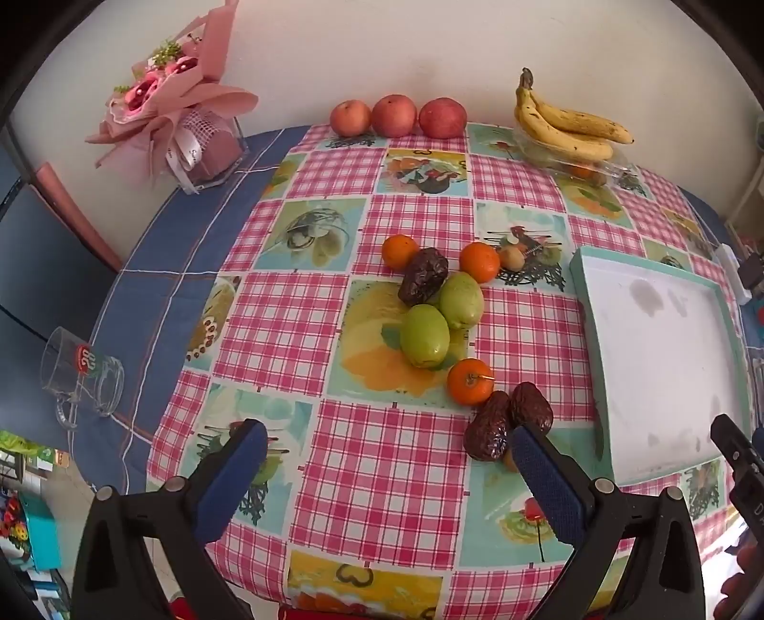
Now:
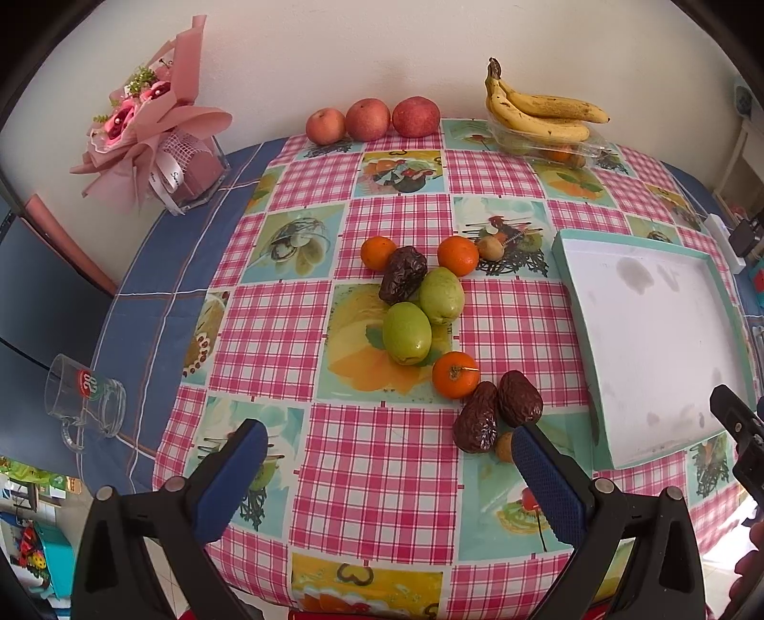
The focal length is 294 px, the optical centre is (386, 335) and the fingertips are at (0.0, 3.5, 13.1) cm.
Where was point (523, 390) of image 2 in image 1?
[535, 402]
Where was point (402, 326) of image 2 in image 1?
[422, 329]
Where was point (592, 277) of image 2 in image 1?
[606, 296]
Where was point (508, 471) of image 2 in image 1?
[513, 481]
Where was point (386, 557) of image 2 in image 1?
[387, 559]
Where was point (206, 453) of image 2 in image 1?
[206, 442]
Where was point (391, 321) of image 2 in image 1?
[411, 322]
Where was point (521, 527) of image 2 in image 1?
[522, 536]
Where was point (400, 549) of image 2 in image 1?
[402, 552]
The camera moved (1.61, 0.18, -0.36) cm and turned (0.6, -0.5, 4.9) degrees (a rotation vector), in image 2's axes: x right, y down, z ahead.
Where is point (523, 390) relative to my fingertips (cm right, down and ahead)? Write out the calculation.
In image 1: (535, 402)
Lens distortion: too large to triangulate
Estimated depth ≈ 19.8 cm
Right of the camera ≈ 10.1 cm
Down from the camera ≈ 4.0 cm
From the fingertips = (right, down, depth) - fingertips = (10.1, 4.0, 19.8) - (0.0, 3.5, 13.1) = (10.1, 0.5, 6.7) cm
If I closed now, would that point be between the fingertips? no
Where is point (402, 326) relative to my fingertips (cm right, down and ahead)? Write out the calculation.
In image 1: (422, 329)
Lens distortion: small
With the camera's turn undone = (422, 329) rotated by (-0.6, 0.5, -4.9) degrees = (424, 329)
Parallax in x = 424 - 402 = 22 px
Pixels from centre = 424 - 386 = 38 px
Depth = (focal length * move right - pixels from centre * move ahead) / parallax = (294 * 1.61 - 38 * (-0.36)) / 22 = (473.34 - (-13.68)) / 22 = 487.02 / 22 = 22.1 cm
Right of the camera = (x - centre x) * depth / focal length = (402 - 386) * 22.1 / 294 = 1.2 cm
Down from the camera = (y - centre y) * depth / focal length = (326 - 335) * 22.1 / 294 = -0.7 cm
From the fingertips = (right, down, depth) - fingertips = (1.2, -0.7, 22.1) - (0.0, 3.5, 13.1) = (1.2, -4.2, 9.0) cm
If I closed now, would that point be between the fingertips? no
